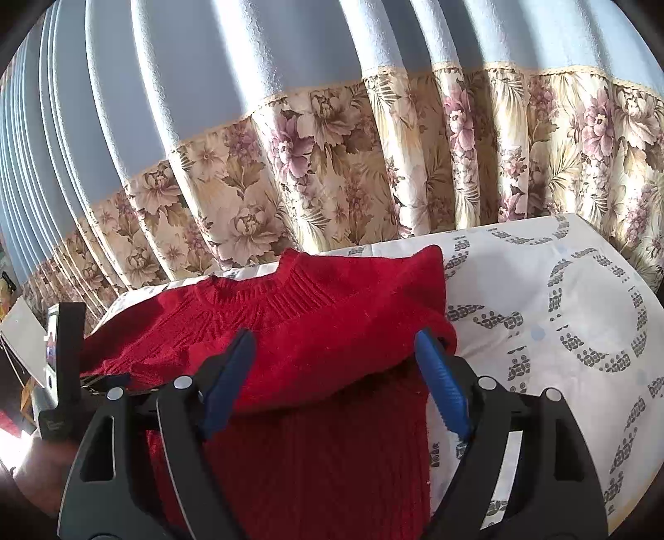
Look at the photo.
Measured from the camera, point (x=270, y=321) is 0.275 meters away.
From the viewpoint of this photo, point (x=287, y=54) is 0.319 meters away.
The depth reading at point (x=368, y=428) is 0.149 meters.
